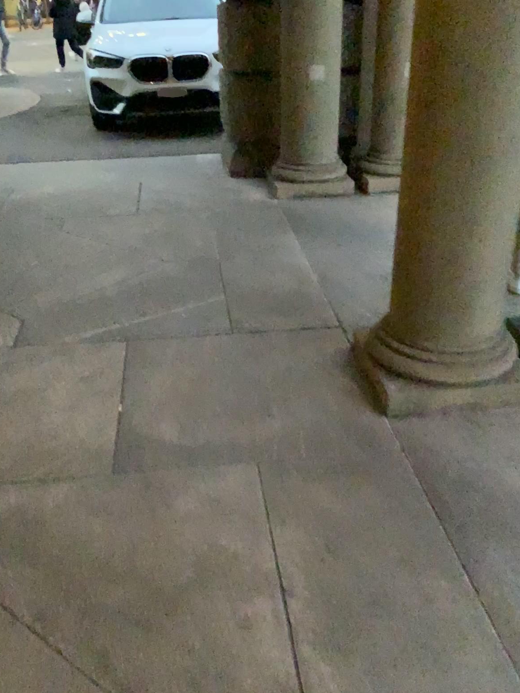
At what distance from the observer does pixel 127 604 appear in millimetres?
1832

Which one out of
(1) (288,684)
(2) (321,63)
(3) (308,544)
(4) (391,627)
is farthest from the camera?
(2) (321,63)

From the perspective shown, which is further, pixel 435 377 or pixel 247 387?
pixel 247 387

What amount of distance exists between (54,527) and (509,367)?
1754 mm

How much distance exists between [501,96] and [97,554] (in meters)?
1.83

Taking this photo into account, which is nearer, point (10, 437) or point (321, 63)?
point (10, 437)

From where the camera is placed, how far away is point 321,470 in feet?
7.69

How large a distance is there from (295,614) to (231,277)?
234cm

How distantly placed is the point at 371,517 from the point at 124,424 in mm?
978

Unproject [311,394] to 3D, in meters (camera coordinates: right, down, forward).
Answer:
(0.20, 0.19, 2.79)

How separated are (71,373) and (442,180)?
5.33ft

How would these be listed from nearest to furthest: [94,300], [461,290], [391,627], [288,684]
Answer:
[288,684], [391,627], [461,290], [94,300]

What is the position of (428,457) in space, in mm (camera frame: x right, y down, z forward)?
(571, 377, 2408)

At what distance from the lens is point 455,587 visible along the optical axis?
188cm

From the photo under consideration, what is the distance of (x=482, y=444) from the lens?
2477 millimetres

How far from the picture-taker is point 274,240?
4.38m

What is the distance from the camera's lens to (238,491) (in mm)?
2252

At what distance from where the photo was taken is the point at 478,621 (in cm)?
178

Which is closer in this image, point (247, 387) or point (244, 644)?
point (244, 644)

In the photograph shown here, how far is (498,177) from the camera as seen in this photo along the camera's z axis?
234 cm

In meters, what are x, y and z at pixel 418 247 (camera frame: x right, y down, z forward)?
(0.56, -0.35, 2.52)

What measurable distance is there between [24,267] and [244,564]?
2.68 metres

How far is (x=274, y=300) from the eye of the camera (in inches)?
141
